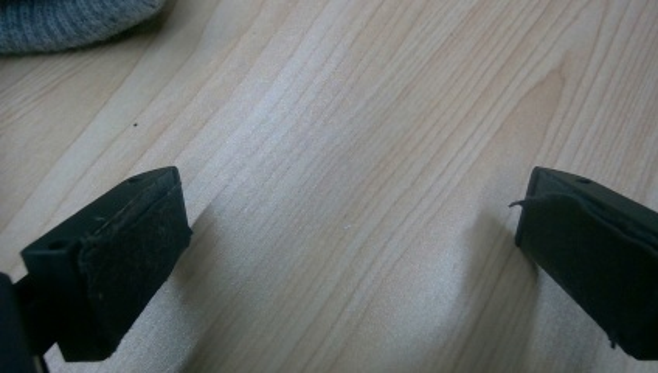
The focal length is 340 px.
<question>So how far away from us is point (174, 252) in this picture?
(A) 8.3 centimetres
(B) 66.9 centimetres
(C) 33.4 centimetres
(D) 16.7 centimetres</question>
<answer>A</answer>
<question>So how far away from us is point (134, 80) in this picture?
(A) 7.3 centimetres
(B) 11.6 centimetres</question>
<answer>B</answer>
<question>So how far away from us is point (547, 306) in this picture?
(A) 15.8 centimetres
(B) 28.2 centimetres
(C) 8.8 centimetres
(D) 50.5 centimetres</question>
<answer>C</answer>
<question>So how far away from us is point (547, 69) in this picture?
(A) 20.6 centimetres
(B) 12.0 centimetres</question>
<answer>B</answer>
<question>So how far away from us is point (140, 34) in this picture?
(A) 12.4 centimetres
(B) 7.1 centimetres</question>
<answer>A</answer>
<question>So how far away from us is point (47, 223) in this picture?
(A) 19.8 centimetres
(B) 9.6 centimetres
(C) 84.1 centimetres
(D) 40.8 centimetres</question>
<answer>B</answer>
<question>What's the depth of point (345, 196) in this frame?
(A) 20.9 centimetres
(B) 10.0 centimetres</question>
<answer>B</answer>
<question>Measure the straight-line distance from point (134, 80) to point (140, 34). Answer in cm.</question>
<answer>2.1 centimetres.</answer>
